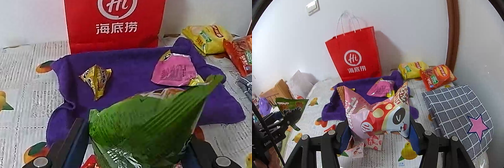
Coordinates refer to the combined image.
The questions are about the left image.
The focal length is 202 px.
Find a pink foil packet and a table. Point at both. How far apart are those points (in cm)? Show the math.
Pink foil packet: pixel (173, 70), depth: about 42.0 cm
Table: pixel (3, 139), depth: about 30.4 cm
Offset in the image plane: about 34.9 cm
Depth offset = 42.0 - 30.4 = 11.6 cm
Straight-line distance = sqrt(offset in the image plane^2 + depth offset^2) = sqrt(34.9^2 + 11.6^2) = 36.8 cm
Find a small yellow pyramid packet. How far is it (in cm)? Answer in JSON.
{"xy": [96, 78], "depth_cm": 37.9}
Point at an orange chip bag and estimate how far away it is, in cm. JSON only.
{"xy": [250, 52], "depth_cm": 50.2}
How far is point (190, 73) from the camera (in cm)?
42.0
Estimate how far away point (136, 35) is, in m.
0.479
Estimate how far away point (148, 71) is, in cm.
47.1
